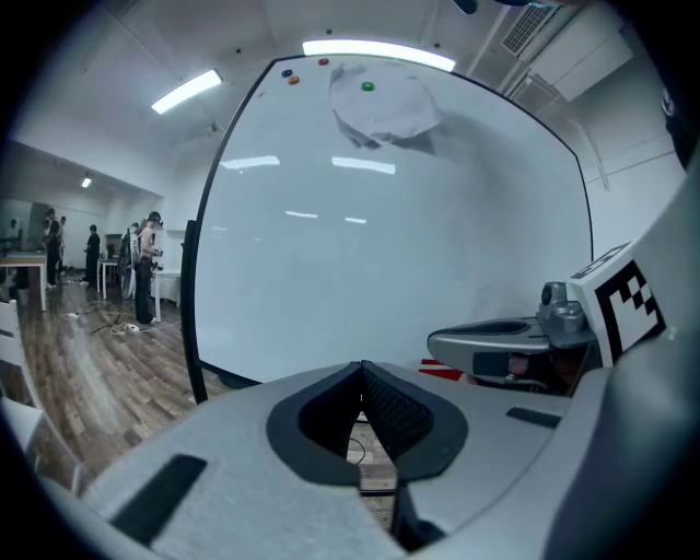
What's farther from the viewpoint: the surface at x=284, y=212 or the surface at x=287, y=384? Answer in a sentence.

The surface at x=284, y=212, it's more distant.

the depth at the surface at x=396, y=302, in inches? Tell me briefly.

10.7 inches.

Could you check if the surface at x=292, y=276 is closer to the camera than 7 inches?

no

